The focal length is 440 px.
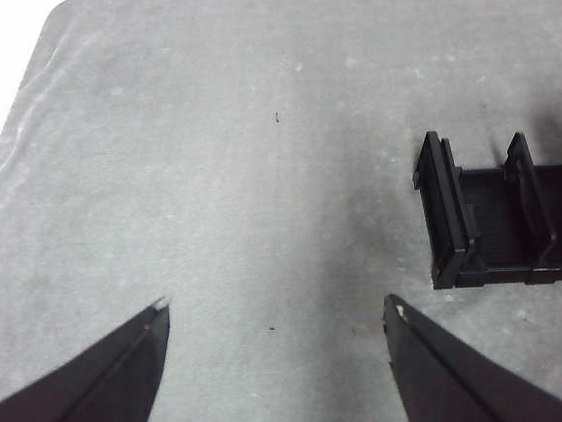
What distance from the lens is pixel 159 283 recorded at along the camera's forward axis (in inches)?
17.22

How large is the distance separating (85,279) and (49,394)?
40.2 centimetres

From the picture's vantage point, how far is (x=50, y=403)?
0.075 metres

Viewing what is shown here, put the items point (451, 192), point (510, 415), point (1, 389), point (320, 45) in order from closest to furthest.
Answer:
point (510, 415)
point (451, 192)
point (1, 389)
point (320, 45)

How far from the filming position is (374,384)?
373mm

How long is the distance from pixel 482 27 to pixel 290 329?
45.2cm

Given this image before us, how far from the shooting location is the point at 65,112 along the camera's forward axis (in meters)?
0.569

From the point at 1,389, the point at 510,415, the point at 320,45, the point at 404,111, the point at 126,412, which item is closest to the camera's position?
the point at 510,415

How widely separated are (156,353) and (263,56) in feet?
1.739

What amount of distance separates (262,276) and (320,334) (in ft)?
0.254

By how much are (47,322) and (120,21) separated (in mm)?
448

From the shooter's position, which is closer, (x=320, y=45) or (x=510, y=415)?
(x=510, y=415)

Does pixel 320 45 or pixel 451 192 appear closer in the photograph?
pixel 451 192

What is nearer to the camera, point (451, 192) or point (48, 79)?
point (451, 192)

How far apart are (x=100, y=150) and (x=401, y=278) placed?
37.2 cm

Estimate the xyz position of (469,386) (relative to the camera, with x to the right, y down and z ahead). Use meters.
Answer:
(0.033, 0.030, 0.078)

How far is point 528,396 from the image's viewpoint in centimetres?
7.5

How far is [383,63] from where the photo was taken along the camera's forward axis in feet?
1.822

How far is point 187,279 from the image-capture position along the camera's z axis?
1.431 feet

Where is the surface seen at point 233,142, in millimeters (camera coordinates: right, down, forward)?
(-55, -79, 516)

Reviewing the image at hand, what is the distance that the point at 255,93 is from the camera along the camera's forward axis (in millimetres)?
552

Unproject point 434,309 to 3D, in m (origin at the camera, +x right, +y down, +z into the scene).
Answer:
(0.136, 0.087, 0.398)

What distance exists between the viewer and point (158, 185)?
1.627ft
